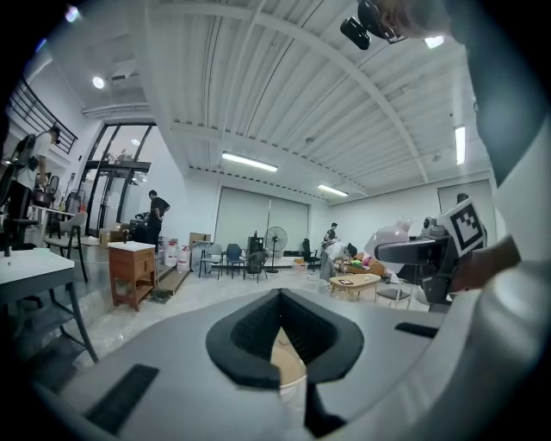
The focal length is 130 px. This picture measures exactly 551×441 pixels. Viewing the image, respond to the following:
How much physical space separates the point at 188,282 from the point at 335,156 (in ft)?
13.134

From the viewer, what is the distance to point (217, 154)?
8.951ft

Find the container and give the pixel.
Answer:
(294, 372)

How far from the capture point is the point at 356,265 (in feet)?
11.326

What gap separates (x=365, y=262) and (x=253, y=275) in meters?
3.305

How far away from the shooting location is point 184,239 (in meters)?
3.230

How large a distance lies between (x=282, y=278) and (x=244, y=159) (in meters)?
2.971

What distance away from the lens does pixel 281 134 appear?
6.812 feet

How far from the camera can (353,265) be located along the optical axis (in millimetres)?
3497

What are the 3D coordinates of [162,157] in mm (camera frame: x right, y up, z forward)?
(-3540, 1994, 2981)

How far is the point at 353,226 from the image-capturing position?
14.231 feet

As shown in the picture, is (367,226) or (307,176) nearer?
(307,176)

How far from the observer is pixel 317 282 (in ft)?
9.881

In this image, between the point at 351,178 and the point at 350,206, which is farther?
the point at 350,206

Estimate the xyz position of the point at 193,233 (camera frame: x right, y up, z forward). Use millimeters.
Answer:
(-2348, -339, 3262)

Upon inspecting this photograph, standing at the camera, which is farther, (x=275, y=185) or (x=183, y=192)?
(x=275, y=185)

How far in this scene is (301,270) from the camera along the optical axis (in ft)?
13.204

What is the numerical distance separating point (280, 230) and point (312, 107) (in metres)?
3.253
